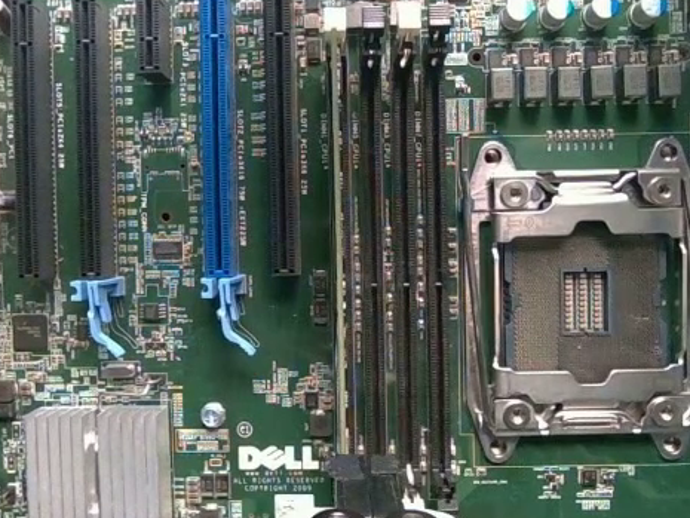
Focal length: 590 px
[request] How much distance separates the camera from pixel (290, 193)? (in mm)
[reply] about 187 mm
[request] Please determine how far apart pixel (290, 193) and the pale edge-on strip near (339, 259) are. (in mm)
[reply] about 26 mm
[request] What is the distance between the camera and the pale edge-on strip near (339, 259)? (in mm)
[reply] about 190 mm
